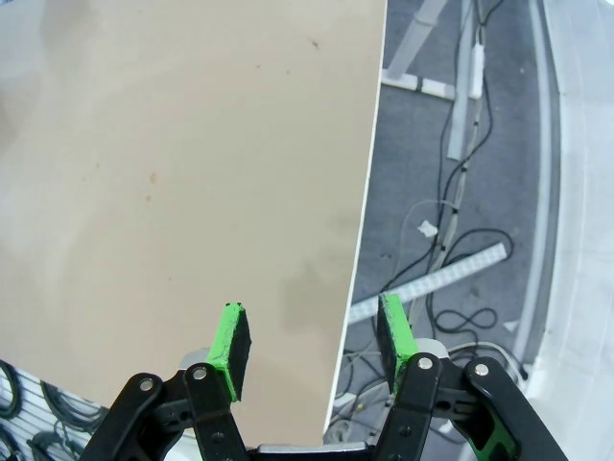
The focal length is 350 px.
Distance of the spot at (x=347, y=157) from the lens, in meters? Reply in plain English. Close to 0.346m.
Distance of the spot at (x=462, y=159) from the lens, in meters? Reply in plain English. Around 1.225m.
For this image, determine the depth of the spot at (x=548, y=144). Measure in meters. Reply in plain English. Roughly 1.200m from the viewpoint.
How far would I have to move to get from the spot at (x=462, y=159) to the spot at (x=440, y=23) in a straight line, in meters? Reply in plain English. About 0.629m.
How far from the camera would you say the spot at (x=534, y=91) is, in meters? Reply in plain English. It's roughly 1.218m from the lens.
